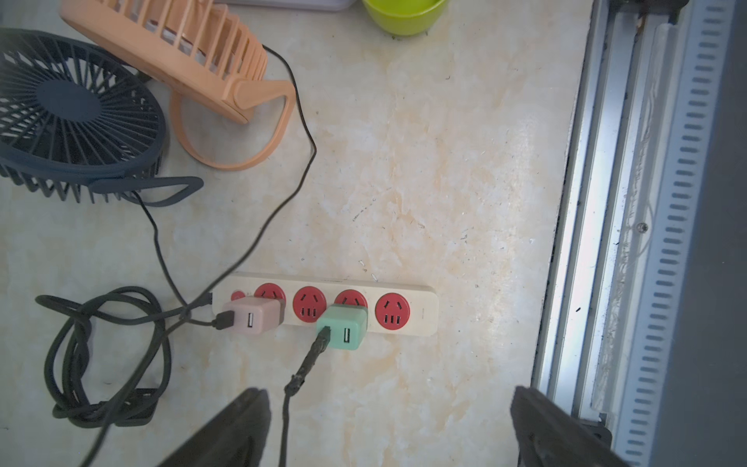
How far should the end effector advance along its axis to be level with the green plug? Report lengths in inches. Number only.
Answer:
4.6
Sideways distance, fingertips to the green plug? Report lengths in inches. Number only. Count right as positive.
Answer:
-1.2
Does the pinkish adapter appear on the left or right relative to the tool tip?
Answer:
left
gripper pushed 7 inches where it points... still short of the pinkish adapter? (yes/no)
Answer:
No.
